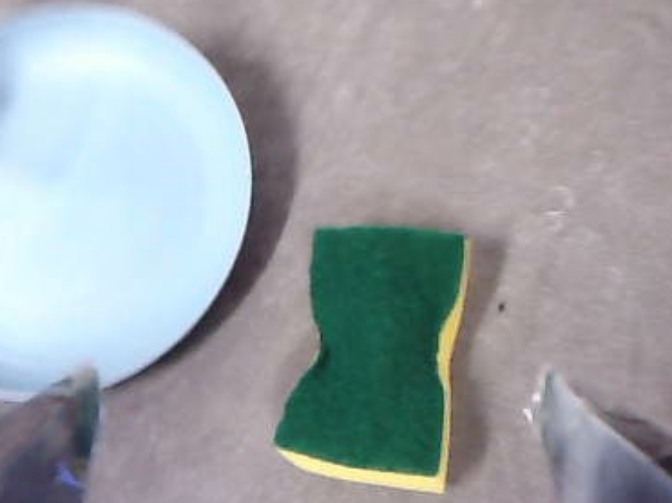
Input: Suppose the plate located at (51, 230) gets bumped leftward in the photo. Does that move it toward the centre?
Output: no
Input: To shove the plate located at (51, 230) toward the middle of the image, which side of it do you press on, left or right?
Output: left
